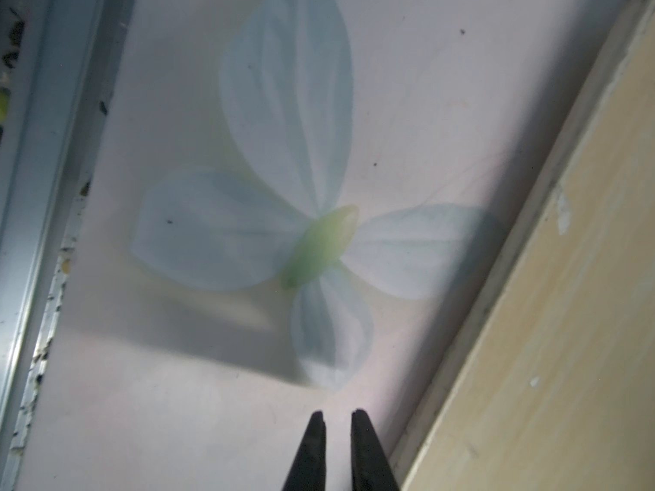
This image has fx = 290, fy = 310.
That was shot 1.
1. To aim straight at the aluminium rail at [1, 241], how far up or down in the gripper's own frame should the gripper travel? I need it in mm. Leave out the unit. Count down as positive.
-55
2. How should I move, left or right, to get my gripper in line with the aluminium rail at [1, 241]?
left
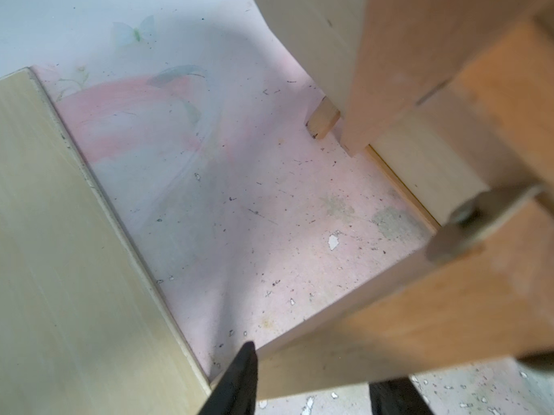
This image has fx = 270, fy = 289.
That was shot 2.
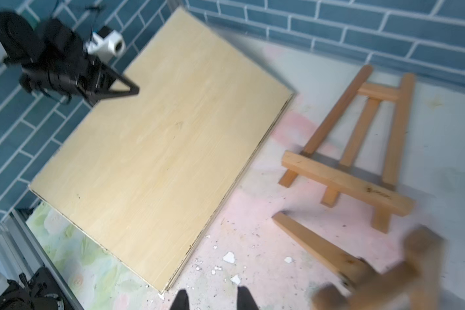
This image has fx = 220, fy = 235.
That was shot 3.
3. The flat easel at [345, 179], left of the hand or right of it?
right
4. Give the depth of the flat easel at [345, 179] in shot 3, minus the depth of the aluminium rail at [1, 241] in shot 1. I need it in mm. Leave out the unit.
272
